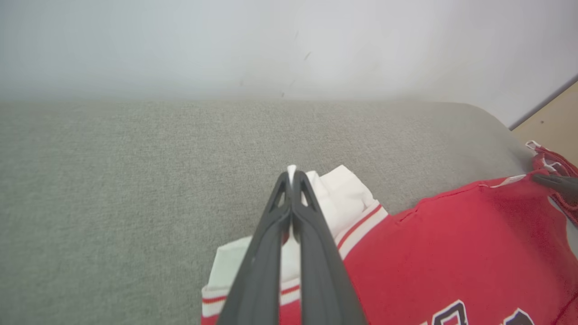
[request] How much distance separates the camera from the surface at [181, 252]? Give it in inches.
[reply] About 5.9 inches.
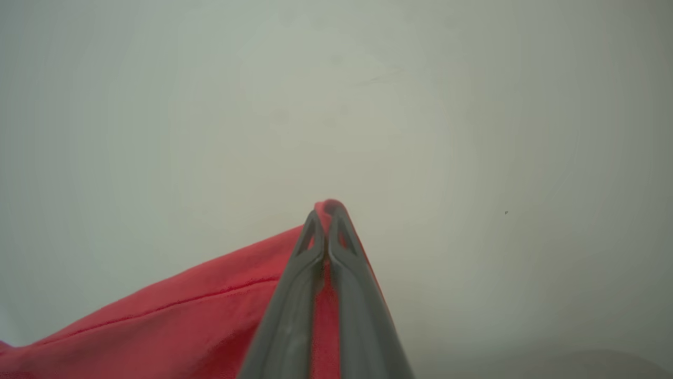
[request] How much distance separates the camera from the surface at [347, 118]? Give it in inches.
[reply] About 17.3 inches.
